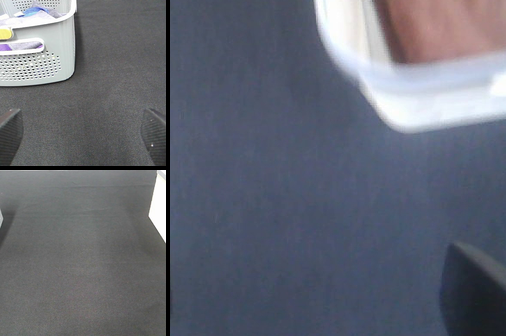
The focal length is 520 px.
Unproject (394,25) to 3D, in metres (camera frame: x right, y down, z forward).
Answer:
(0.044, -0.113, 0.426)

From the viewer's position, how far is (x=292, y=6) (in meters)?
0.476

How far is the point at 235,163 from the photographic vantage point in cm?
45.5

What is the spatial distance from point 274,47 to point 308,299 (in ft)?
0.732

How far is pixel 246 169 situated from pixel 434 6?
201 mm

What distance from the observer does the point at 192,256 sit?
17.50 inches

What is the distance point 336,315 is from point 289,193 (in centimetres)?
10.7

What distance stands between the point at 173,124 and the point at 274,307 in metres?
0.186

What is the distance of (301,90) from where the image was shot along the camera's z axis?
0.461 metres

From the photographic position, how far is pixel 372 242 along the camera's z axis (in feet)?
1.417

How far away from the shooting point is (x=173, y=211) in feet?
1.487

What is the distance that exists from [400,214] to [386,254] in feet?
0.113

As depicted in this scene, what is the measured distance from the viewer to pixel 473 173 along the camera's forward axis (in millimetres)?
434

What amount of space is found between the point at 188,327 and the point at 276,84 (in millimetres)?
222

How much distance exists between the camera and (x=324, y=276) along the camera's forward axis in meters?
0.431

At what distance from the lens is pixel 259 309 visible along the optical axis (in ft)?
1.415

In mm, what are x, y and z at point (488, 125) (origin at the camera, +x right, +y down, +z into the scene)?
(122, -34, 440)

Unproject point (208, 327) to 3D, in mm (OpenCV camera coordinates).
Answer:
(-108, 134, 433)
